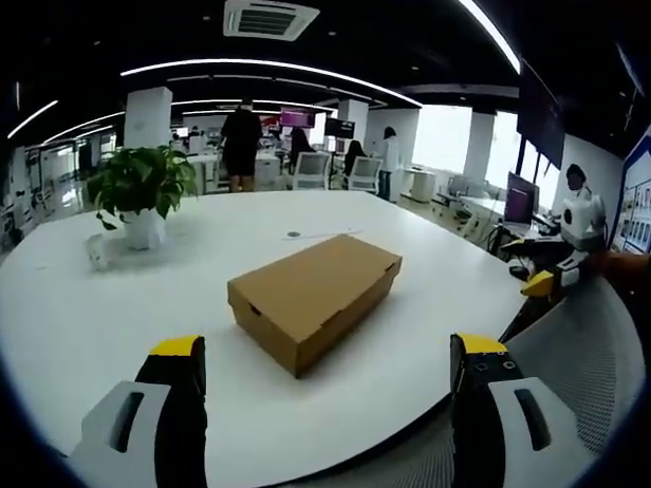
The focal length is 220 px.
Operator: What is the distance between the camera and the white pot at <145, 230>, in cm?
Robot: 48.6 cm
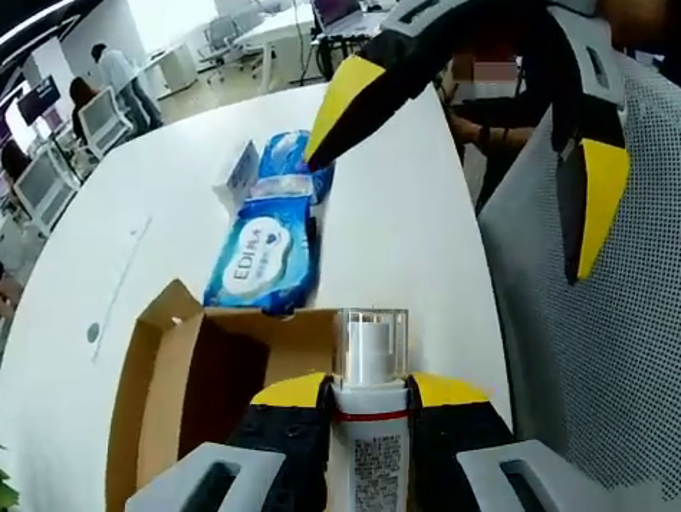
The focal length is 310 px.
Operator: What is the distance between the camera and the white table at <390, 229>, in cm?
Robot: 37.8 cm
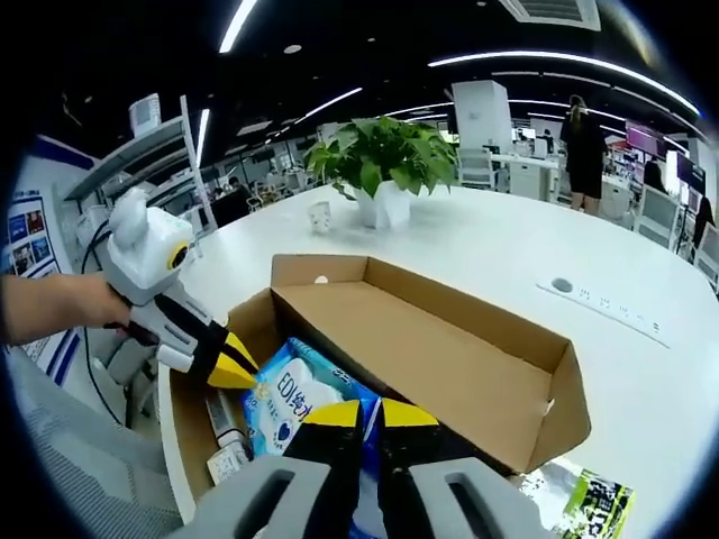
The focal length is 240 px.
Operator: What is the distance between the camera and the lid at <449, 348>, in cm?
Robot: 20.4 cm
